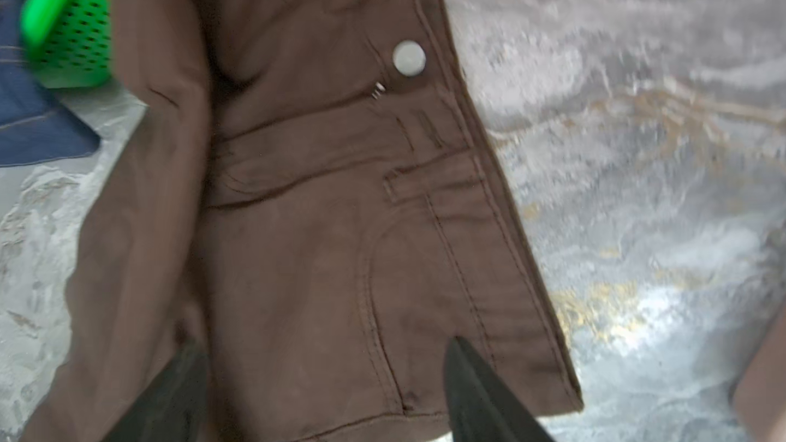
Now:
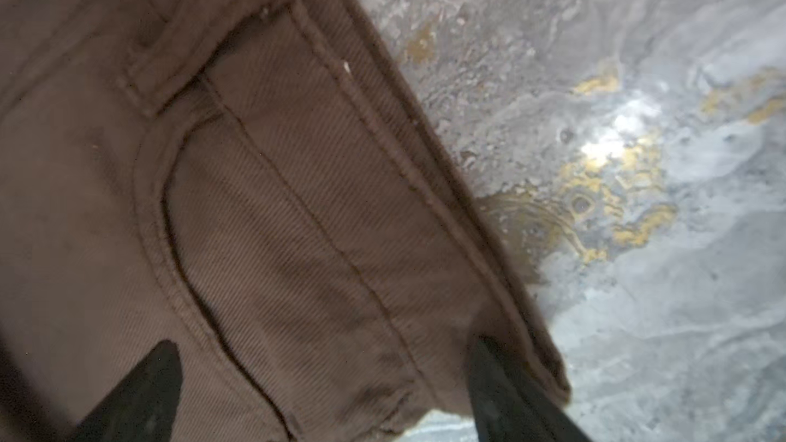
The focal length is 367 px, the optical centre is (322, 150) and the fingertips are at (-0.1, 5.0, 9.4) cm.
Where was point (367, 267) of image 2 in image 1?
[483, 309]
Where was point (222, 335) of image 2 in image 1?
[380, 330]
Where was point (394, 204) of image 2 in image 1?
[509, 279]
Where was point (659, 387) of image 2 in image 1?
[631, 426]
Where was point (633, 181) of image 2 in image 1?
[622, 301]
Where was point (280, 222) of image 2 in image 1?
[440, 273]
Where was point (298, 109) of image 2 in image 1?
[472, 222]
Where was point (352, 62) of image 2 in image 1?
[502, 210]
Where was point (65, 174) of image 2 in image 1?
[329, 214]
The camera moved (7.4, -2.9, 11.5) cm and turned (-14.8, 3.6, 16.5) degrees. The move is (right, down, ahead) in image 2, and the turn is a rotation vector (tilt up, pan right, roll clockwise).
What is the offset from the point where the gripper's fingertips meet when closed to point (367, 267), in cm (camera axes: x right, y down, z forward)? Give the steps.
In image 1: (483, 309)
Lens distortion: small, but non-square pixels can throw off triangulation
Depth by eye ≈ 9.9 cm
Right of the camera ≈ 1.2 cm
Down from the camera ≈ 3.0 cm
From the fingertips = (right, down, depth) − fingertips = (1.2, 3.0, 9.9) − (-0.1, 5.0, 9.4) = (1.3, -2.0, 0.5) cm
Between the fingers? maybe
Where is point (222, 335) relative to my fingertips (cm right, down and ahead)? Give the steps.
In image 1: (380, 330)
Lens distortion: small
With the camera's turn undone = (380, 330) rotated by (14.8, -3.6, -16.5) degrees = (385, 205)
Shift in x = 385 − 222 = 163 px
Pixels from centre = 385 − 322 = 63 px
Depth = (focal length × move right − pixels from centre × move ahead) ÷ shift = (367 × 7.4 − 63 × 11.5) ÷ 163 = (2715.8 − 724.5) ÷ 163 = 1991.3 ÷ 163 = 12.2 cm
Right of the camera ≈ -3.3 cm
Down from the camera ≈ 5.8 cm
From the fingertips = (right, down, depth) − fingertips = (-3.3, 5.8, 12.2) − (-0.1, 5.0, 9.4) = (-3.2, 0.8, 2.8) cm
Between the fingers? no
